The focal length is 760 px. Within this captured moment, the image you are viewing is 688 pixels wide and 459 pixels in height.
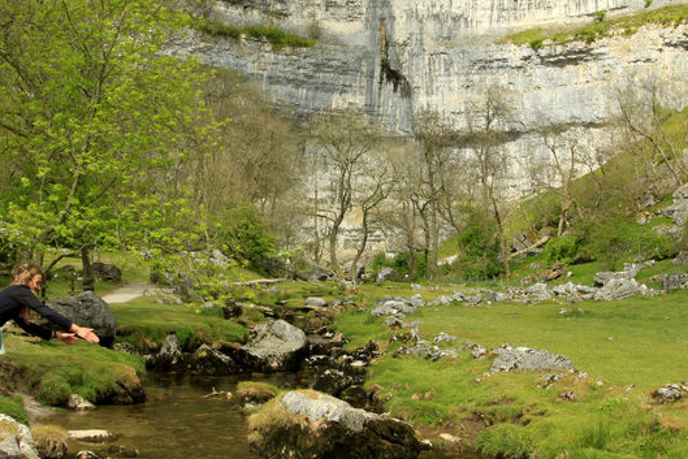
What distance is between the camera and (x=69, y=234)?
20.2m

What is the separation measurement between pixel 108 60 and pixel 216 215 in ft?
73.2

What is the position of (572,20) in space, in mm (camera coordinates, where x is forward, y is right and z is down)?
(78906, 23906, -21984)

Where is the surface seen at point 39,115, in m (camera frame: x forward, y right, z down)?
(23.27, -9.55, -3.60)

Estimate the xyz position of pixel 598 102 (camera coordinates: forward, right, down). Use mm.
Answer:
(73703, 24667, -12444)

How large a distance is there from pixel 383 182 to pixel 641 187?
17.7m

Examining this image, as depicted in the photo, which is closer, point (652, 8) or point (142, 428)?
point (142, 428)

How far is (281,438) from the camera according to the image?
529 inches

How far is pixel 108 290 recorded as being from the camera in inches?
1480

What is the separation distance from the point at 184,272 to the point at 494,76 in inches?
2533

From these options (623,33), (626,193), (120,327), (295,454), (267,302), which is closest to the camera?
(295,454)

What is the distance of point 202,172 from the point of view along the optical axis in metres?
43.0

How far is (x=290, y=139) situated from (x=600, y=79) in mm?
31227

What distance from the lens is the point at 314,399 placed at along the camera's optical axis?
545 inches

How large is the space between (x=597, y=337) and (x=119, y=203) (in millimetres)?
14650

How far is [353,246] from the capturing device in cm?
7889

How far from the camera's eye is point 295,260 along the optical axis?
57355mm

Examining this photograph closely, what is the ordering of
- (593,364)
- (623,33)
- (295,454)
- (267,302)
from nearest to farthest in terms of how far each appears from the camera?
(295,454)
(593,364)
(267,302)
(623,33)

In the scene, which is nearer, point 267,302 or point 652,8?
point 267,302

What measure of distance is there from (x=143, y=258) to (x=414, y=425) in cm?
865

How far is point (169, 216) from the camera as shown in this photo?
70.5ft

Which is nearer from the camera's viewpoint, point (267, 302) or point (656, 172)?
point (267, 302)

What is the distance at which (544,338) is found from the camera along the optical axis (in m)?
22.0
